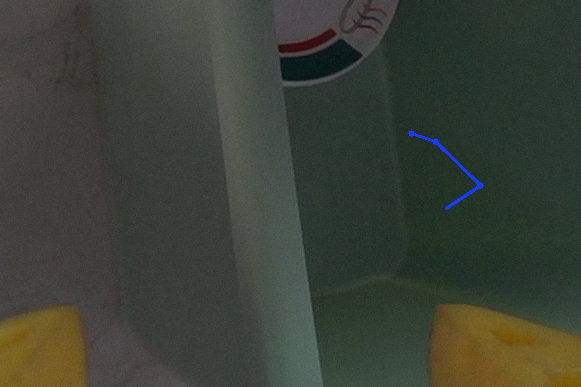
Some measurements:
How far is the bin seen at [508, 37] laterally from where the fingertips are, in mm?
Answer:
146 millimetres to the right
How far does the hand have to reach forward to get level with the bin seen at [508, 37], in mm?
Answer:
267 millimetres
